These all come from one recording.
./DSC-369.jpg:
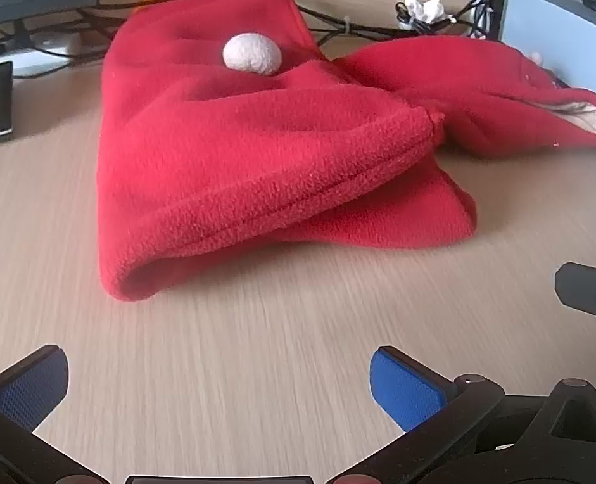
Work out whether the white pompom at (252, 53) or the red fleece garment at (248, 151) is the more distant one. The white pompom
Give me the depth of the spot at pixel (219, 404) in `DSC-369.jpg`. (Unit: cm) 18.7 centimetres
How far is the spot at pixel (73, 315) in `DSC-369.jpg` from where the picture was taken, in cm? 21.2 centimetres
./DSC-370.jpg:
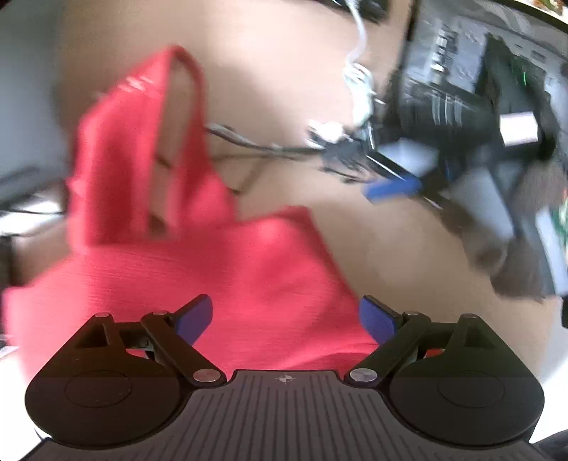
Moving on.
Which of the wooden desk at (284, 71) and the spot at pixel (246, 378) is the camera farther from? The wooden desk at (284, 71)
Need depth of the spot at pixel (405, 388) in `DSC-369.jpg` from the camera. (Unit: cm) 12.1 centimetres
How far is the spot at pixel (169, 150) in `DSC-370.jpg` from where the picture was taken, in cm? 22.6 centimetres
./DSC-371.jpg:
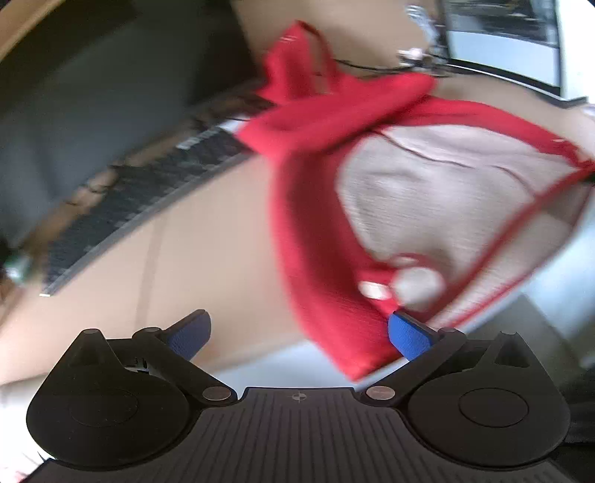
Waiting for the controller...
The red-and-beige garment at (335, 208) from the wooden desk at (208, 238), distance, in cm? 14.0 centimetres
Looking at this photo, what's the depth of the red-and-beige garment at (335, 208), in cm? 25.0 centimetres
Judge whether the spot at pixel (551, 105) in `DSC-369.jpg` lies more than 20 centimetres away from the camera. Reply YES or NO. YES
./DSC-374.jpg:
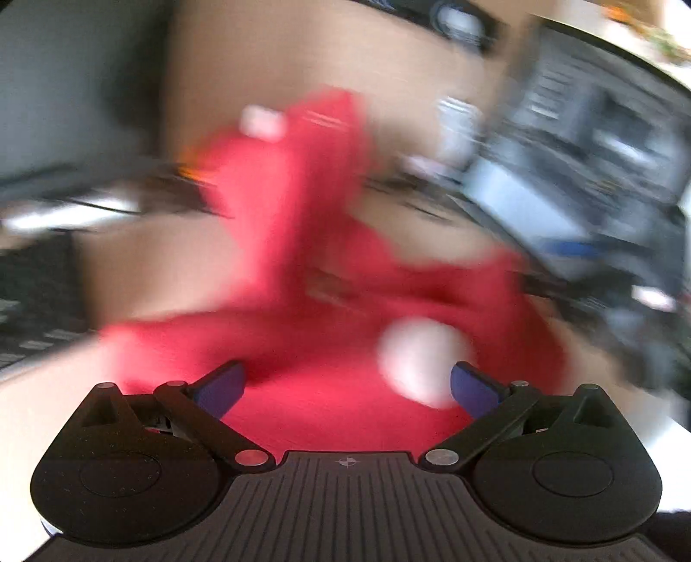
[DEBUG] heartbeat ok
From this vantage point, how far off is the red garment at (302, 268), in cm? 25.5 centimetres
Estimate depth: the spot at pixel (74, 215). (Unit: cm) 26.3 centimetres
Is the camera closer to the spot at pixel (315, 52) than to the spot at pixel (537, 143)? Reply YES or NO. YES
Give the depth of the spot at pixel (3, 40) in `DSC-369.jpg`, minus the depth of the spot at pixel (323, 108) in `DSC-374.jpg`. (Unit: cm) 14.4 centimetres
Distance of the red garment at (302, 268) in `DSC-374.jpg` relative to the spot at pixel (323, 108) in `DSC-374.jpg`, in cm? 15.4 centimetres
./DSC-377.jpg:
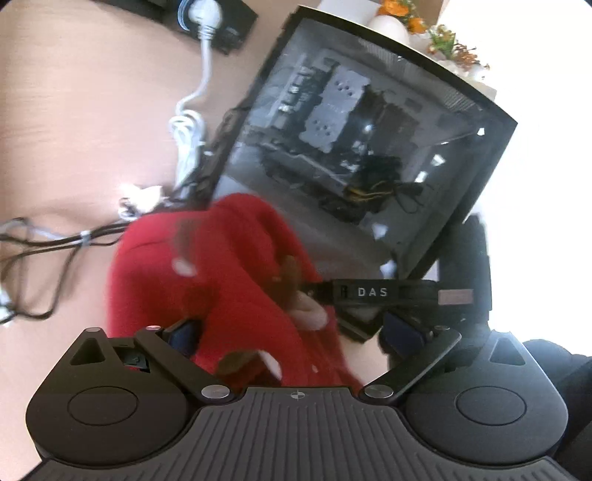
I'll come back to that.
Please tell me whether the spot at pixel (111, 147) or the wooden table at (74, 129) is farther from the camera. The spot at pixel (111, 147)
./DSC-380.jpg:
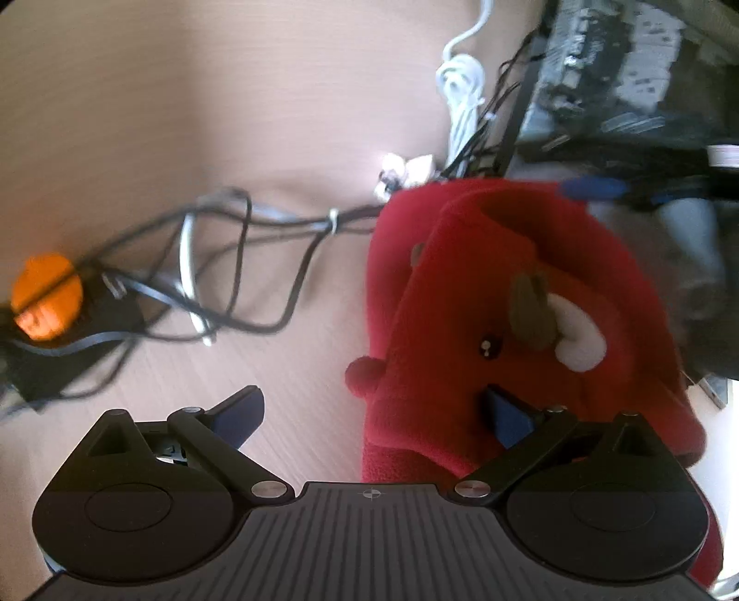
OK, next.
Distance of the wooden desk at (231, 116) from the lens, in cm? 20.8 centimetres
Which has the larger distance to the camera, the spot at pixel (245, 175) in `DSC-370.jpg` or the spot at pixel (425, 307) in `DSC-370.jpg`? The spot at pixel (245, 175) in `DSC-370.jpg`
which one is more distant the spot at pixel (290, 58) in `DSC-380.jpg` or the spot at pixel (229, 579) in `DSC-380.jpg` The spot at pixel (290, 58) in `DSC-380.jpg`
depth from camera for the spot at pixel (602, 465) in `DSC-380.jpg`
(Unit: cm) 6.1 centimetres
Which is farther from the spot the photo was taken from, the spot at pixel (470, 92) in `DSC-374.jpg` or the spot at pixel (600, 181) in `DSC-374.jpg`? The spot at pixel (470, 92) in `DSC-374.jpg`
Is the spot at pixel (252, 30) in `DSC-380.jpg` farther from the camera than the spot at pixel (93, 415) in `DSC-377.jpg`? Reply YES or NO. YES
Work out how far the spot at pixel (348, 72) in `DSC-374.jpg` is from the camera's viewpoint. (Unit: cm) 36.0 centimetres
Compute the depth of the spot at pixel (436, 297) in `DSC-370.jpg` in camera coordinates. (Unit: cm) 26.8 centimetres
